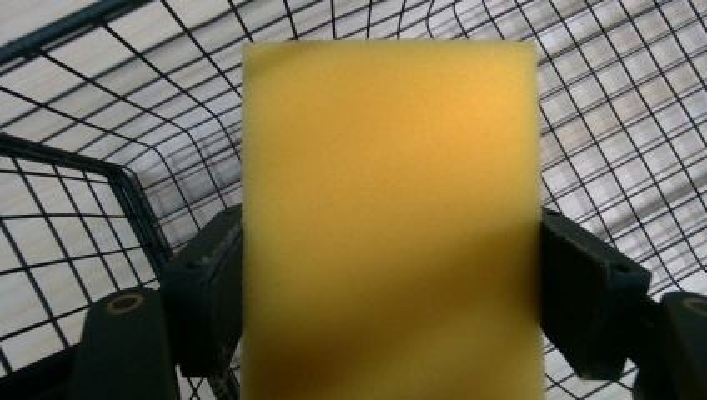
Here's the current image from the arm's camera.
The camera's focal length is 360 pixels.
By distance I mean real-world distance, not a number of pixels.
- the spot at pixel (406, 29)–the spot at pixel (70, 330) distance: 7 inches
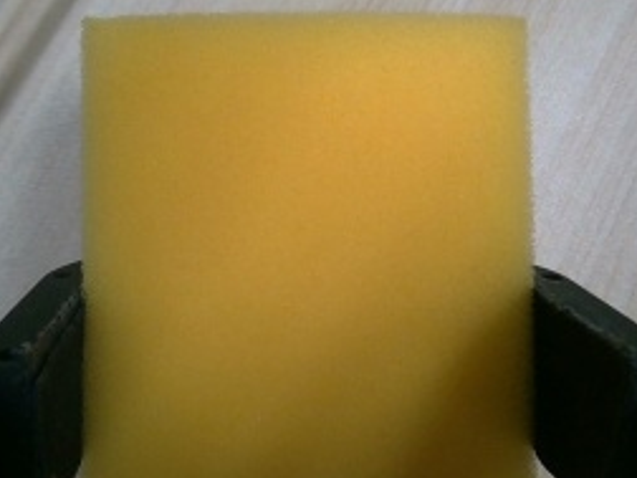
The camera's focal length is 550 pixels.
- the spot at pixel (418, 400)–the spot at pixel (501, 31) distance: 2 inches
